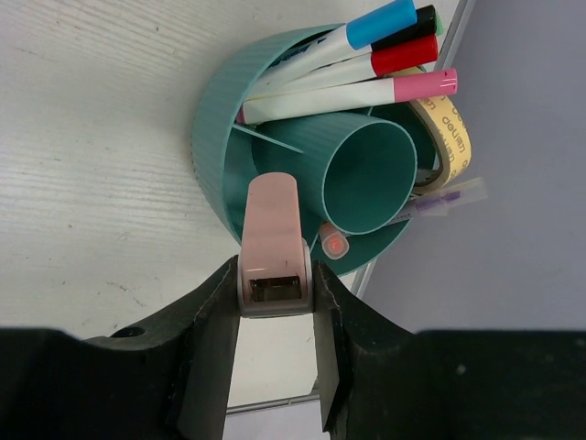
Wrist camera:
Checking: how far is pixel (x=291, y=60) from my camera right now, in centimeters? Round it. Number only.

19

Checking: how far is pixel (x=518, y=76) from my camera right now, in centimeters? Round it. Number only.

32

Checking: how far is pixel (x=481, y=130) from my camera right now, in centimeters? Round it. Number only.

35

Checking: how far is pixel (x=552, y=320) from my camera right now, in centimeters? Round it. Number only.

29

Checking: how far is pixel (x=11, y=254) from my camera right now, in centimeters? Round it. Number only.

23

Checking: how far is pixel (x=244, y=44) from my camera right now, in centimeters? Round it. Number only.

25

